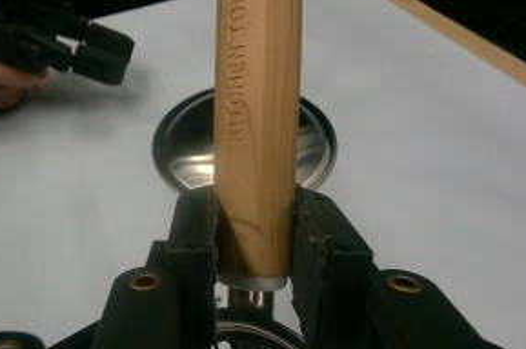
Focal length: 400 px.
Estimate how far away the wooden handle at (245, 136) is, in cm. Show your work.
True size ≈ 2.0 cm
Edge pixels: (215, 136), (295, 138)
Apparent size = √((295 − 215)² + (138 − 136)²) = 80 px
Distance = focal length × true size ÷ apparent size = 400 × 2.0 ÷ 80 = 10.0 cm
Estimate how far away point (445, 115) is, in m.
0.33
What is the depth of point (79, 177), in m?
0.31
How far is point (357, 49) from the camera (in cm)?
39.4
